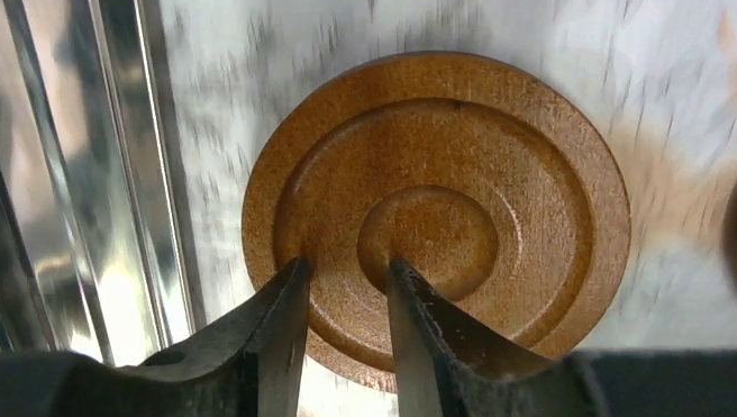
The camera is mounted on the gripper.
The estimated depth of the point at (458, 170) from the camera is 5.4 in.
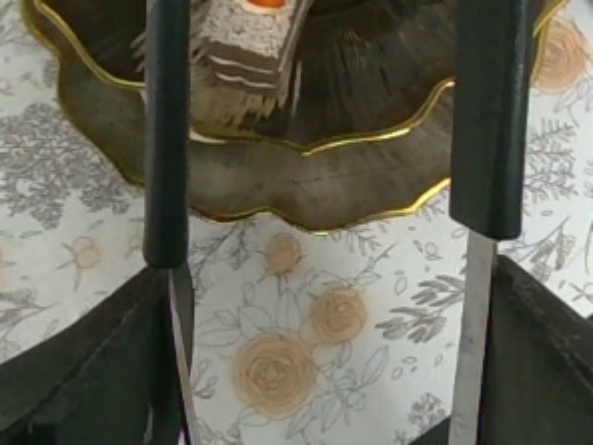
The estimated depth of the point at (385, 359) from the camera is 16.7 in.
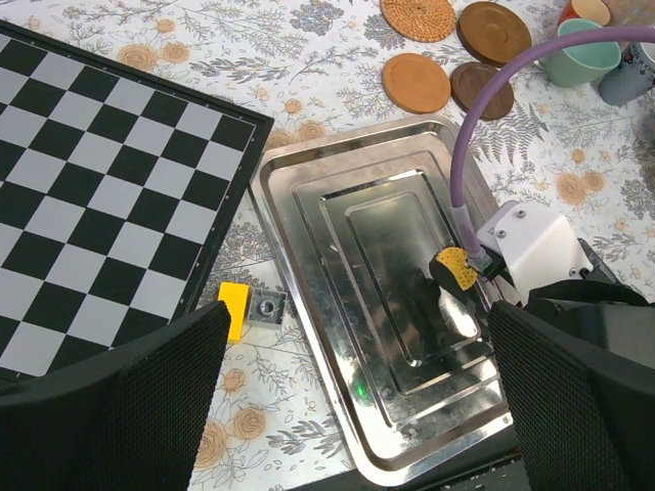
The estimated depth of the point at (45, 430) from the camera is 2.5 in.
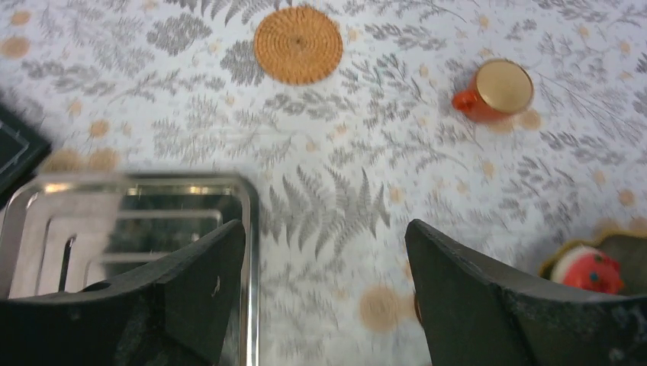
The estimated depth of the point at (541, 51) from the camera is 16.7 in.
